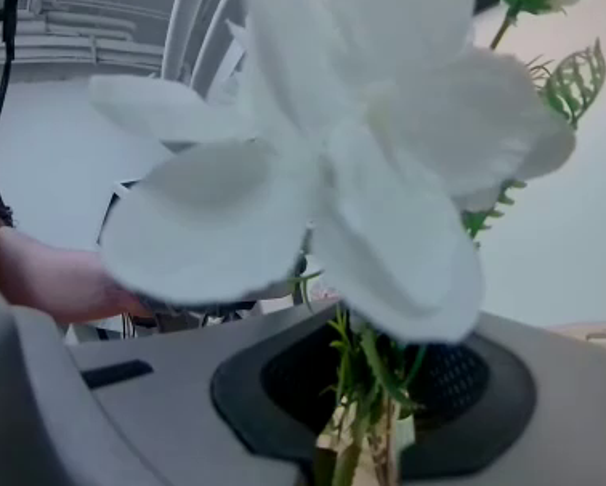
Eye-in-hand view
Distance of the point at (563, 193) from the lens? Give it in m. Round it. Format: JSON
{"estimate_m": 0.44}
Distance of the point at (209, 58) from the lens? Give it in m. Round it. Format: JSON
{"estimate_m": 1.17}
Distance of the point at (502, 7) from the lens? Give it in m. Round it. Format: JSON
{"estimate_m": 0.38}
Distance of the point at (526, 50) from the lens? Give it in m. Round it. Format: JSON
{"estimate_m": 0.38}
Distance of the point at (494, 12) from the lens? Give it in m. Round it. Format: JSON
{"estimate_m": 0.41}
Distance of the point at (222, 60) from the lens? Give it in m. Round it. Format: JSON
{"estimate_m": 1.17}
